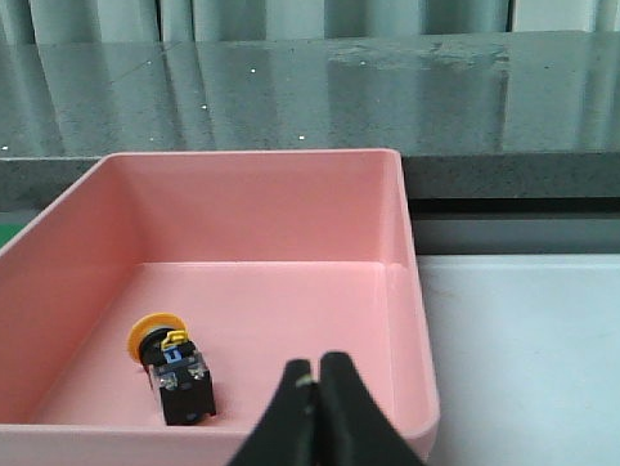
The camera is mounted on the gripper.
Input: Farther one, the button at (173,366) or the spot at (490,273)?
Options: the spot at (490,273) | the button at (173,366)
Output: the spot at (490,273)
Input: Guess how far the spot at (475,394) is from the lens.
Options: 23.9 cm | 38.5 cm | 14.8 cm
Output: 38.5 cm
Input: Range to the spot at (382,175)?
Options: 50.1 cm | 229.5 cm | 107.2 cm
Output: 50.1 cm
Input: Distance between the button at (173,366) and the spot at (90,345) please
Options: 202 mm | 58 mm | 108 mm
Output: 108 mm
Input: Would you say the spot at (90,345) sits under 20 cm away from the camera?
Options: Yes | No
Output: No
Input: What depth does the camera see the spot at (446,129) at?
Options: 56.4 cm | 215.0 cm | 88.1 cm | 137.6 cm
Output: 56.4 cm
